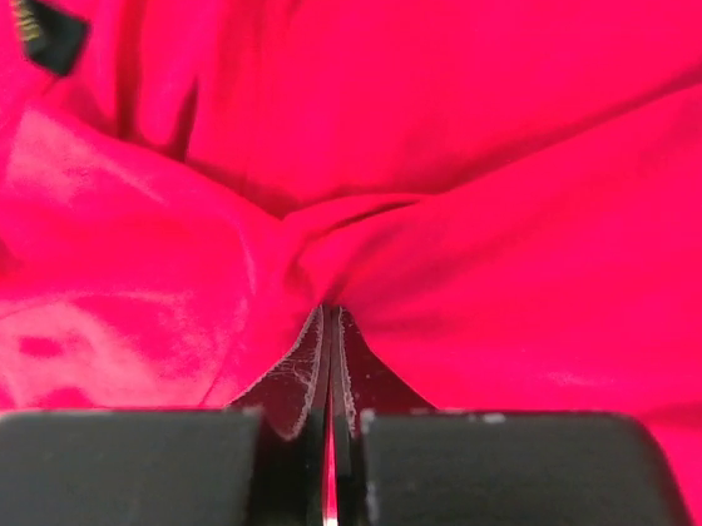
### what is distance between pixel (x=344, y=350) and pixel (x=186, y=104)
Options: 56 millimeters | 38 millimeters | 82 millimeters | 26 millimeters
82 millimeters

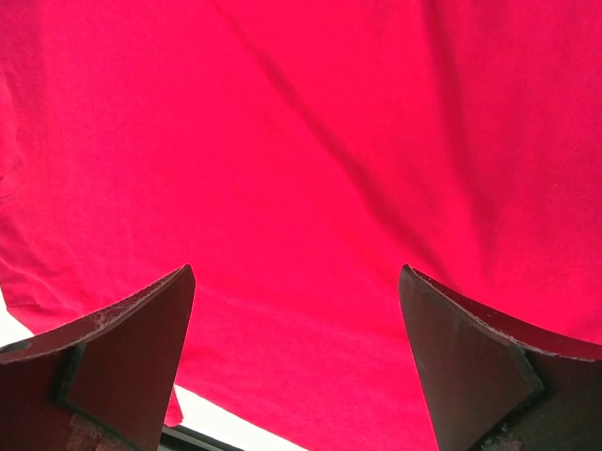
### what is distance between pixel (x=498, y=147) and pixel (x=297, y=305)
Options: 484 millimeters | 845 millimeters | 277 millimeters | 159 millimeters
159 millimeters

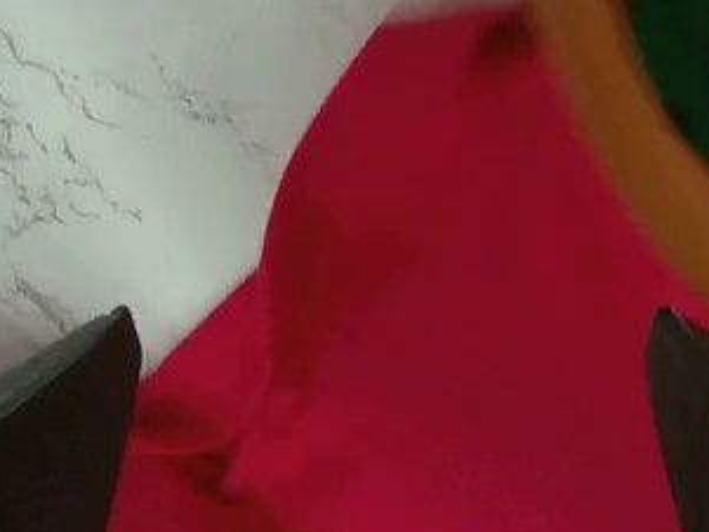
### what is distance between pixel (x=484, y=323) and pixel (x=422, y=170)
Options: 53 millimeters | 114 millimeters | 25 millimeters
53 millimeters

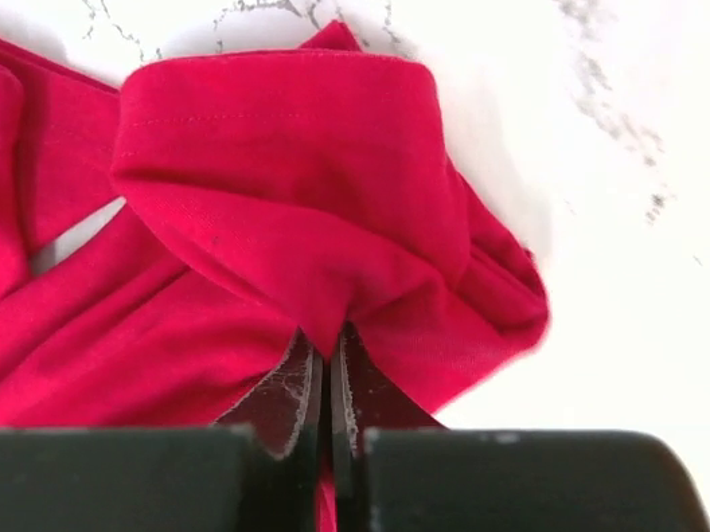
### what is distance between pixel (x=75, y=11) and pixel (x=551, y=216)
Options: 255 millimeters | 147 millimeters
147 millimeters

